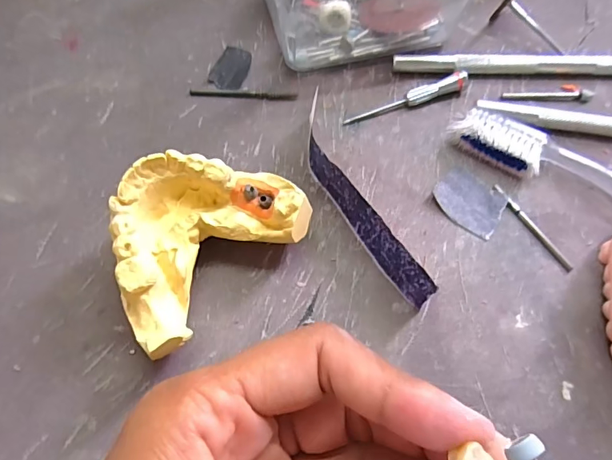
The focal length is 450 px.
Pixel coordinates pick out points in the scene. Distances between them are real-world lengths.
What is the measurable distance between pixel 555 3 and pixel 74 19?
24.7 cm

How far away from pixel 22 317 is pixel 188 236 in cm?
6.7

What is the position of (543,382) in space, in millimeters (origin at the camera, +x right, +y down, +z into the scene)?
(85, 54, 160)

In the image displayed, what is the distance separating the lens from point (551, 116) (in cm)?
19.9

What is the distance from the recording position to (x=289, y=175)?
0.635 ft

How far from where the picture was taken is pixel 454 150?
0.199 m

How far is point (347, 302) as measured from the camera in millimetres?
171

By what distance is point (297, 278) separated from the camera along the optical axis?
0.572ft

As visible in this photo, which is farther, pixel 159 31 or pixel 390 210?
pixel 159 31

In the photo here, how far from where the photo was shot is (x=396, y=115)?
207 mm

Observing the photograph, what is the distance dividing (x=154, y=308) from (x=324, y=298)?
0.061 metres

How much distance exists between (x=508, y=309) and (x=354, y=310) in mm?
59

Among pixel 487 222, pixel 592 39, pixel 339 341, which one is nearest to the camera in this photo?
pixel 339 341

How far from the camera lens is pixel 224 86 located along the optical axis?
212 millimetres

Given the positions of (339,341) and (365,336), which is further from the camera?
(365,336)

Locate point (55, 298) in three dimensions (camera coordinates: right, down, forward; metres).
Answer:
(-0.092, 0.025, 0.170)

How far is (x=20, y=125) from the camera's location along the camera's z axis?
200 millimetres

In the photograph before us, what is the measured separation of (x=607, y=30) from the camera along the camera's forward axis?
0.752 feet

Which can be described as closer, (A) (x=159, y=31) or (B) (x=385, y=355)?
(B) (x=385, y=355)

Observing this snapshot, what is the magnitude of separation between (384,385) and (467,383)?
0.068m

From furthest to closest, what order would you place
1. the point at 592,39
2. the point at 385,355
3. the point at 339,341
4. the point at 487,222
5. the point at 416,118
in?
the point at 592,39
the point at 416,118
the point at 487,222
the point at 385,355
the point at 339,341

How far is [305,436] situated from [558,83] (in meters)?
0.197

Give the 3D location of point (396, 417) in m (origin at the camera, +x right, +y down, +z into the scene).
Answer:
(0.021, 0.044, 0.105)
